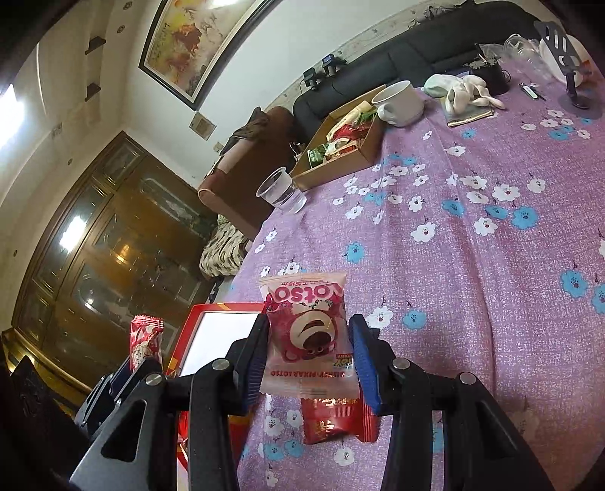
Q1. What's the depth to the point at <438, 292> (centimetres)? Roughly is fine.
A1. It's about 16 centimetres away.

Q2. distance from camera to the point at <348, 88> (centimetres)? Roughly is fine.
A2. It's roughly 106 centimetres from the lens.

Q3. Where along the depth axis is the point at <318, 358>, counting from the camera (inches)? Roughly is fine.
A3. It's 4 inches away.

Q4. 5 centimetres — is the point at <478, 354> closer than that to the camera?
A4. No.

